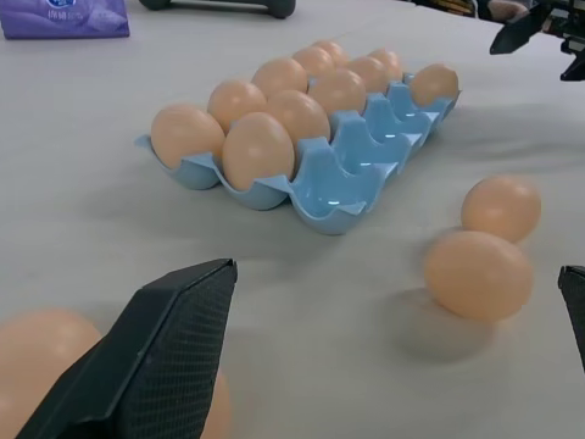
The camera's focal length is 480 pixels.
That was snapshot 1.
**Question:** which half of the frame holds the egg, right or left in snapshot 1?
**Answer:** left

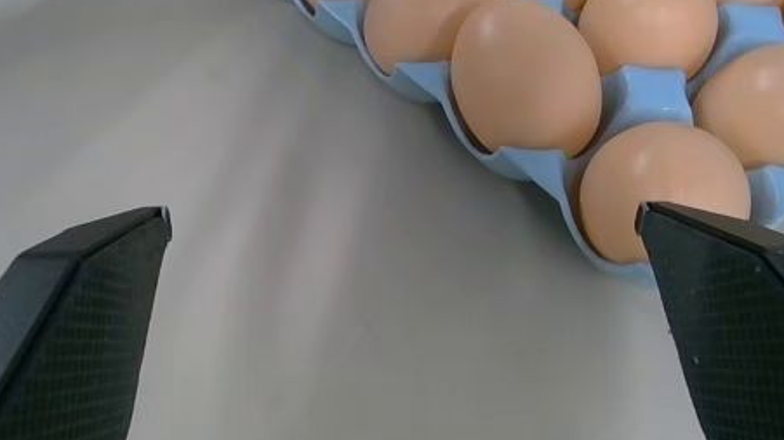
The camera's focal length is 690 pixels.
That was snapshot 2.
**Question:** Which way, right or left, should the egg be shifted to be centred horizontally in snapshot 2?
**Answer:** left

